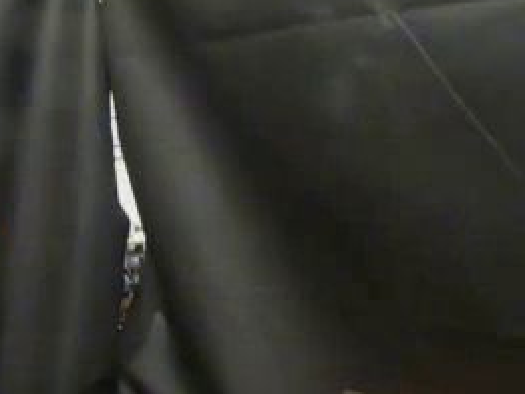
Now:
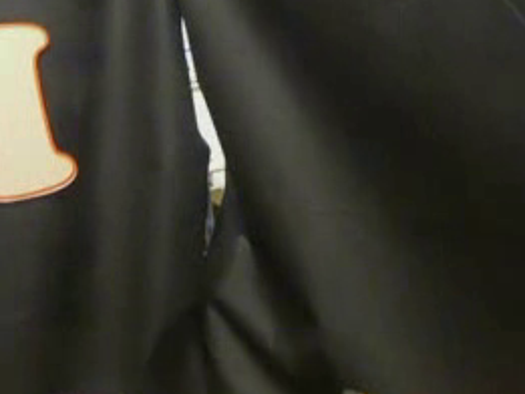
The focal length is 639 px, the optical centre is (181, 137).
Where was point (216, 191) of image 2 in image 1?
[132, 264]
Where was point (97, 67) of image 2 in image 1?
[17, 127]
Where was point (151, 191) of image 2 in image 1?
[65, 260]
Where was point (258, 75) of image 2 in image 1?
[183, 146]
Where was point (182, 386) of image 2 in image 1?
out of view
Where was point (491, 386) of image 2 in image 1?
out of view
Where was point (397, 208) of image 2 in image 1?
[315, 291]
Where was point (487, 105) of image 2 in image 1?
[416, 187]
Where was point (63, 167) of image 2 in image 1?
out of view
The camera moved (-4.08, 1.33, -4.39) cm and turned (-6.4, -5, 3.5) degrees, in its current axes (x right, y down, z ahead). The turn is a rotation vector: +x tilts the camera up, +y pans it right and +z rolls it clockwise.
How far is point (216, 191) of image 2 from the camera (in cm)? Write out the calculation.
Same point in image 1: (132, 264)
Lens distortion: too large to triangulate
Estimated depth ~ 113.0 cm
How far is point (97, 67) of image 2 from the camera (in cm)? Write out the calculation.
Same point in image 1: (17, 127)
Lens distortion: too large to triangulate
Estimated depth ~ 108.8 cm
